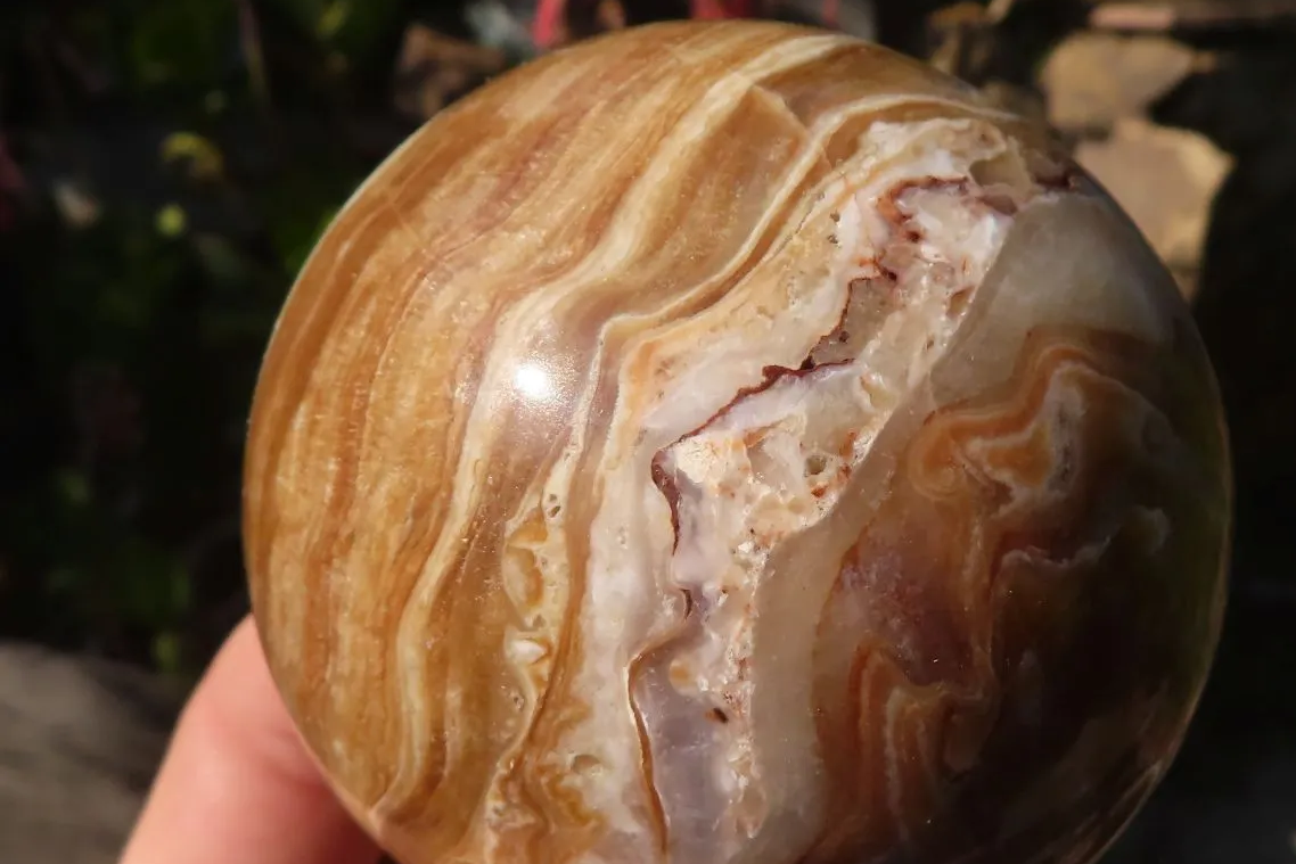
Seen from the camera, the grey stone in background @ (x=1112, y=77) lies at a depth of 88.1 centimetres.
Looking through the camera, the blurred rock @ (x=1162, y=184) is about 82.2 centimetres away.
